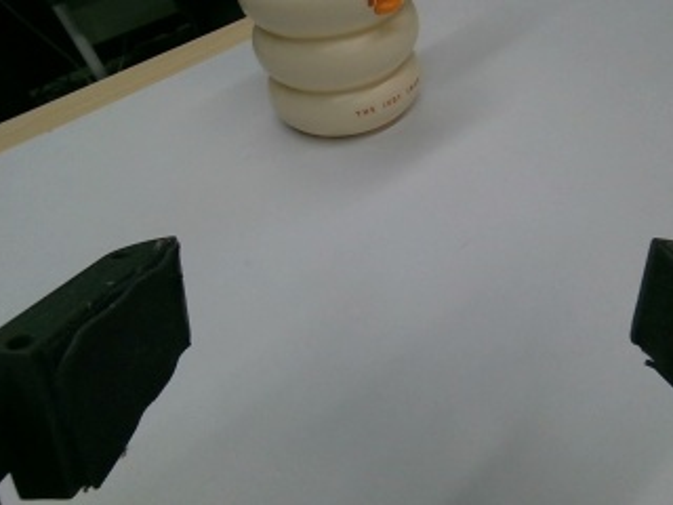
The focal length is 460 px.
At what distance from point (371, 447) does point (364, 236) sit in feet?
0.345

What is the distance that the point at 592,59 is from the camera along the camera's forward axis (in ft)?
1.007

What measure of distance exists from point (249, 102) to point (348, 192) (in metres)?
0.133

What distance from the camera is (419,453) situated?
0.163 metres

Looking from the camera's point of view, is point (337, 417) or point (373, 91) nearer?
point (337, 417)

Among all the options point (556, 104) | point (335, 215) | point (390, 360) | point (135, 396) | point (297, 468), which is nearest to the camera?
point (135, 396)

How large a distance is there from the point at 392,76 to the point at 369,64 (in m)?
0.022

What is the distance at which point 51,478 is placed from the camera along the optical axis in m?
0.065

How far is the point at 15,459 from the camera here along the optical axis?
65 millimetres

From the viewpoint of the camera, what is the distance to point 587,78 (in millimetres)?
293

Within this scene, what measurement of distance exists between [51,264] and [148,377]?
21.7cm

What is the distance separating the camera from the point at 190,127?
0.332 metres

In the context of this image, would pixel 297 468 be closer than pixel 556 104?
Yes

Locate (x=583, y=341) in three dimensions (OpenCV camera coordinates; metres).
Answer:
(0.101, 0.037, 0.178)

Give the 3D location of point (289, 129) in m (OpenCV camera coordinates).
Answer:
(-0.031, -0.083, 0.311)

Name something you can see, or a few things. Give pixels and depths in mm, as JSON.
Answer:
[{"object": "holder", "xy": [341, 68], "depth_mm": 254}]

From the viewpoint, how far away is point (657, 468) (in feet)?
0.476

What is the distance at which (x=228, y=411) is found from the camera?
0.616 ft
